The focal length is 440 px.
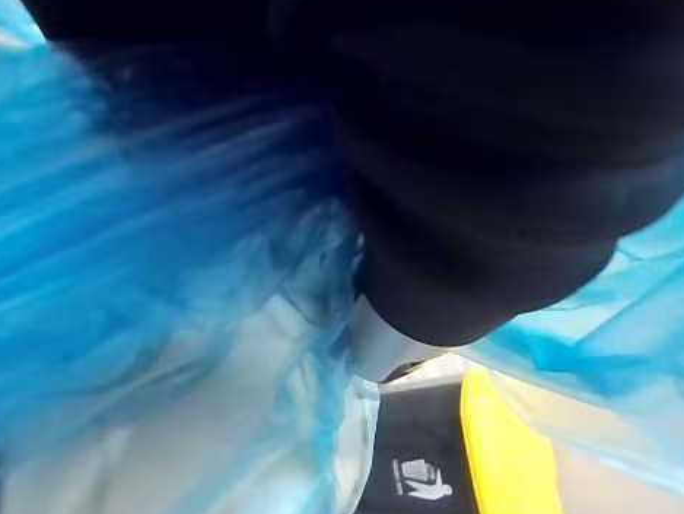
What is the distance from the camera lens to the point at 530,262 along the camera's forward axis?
2.66 inches

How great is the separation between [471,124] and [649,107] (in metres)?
0.018

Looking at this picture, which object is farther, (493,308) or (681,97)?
(493,308)

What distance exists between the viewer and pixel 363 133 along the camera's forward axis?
0.224ft

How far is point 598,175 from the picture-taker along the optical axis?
56 mm

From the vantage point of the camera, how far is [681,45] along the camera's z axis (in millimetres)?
44

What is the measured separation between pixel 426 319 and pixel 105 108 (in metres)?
0.074

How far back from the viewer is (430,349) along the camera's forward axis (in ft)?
0.316

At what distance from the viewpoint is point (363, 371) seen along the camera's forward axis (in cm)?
10.7

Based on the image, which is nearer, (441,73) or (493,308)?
(441,73)

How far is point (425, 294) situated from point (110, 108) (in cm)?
7.0

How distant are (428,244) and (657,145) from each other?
0.103 feet

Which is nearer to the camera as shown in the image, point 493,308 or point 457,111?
point 457,111

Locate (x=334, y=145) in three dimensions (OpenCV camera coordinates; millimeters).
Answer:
(-2, -21, 88)

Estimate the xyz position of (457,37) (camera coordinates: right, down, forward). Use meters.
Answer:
(0.012, -0.024, 0.051)

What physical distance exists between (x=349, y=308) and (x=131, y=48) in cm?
6.8

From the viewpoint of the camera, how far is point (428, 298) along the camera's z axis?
7.8 cm

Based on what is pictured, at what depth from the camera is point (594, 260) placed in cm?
7.2

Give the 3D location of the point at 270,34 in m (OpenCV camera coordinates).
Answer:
(-0.012, -0.037, 0.077)

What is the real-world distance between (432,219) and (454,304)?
0.018 metres

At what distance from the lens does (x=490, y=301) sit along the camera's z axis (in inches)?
3.00
